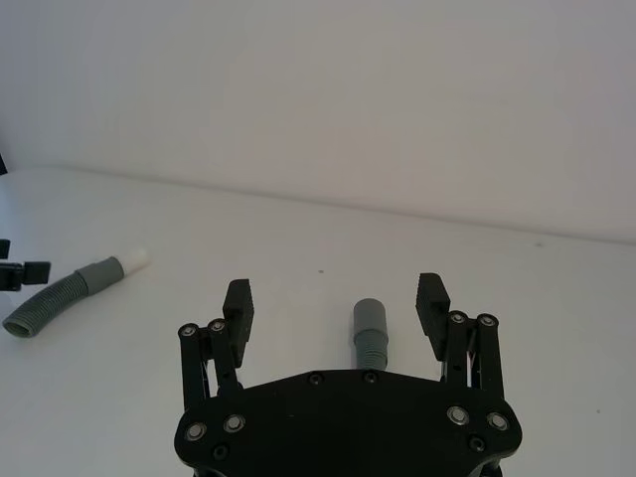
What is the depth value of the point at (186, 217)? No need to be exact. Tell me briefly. Estimated at 53 centimeters.
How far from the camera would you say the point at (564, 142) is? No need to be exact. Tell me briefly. Around 45 centimeters.
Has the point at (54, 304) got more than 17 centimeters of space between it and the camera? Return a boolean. True
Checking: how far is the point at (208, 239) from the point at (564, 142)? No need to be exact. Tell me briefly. Straight line: 44 centimeters.
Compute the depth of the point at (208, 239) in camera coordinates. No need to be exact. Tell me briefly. 48 centimeters or so.
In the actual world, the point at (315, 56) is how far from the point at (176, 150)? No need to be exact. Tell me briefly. That's roughly 26 centimeters.
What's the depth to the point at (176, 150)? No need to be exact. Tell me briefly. Close to 59 centimeters.
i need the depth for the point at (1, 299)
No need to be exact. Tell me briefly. Close to 38 centimeters.
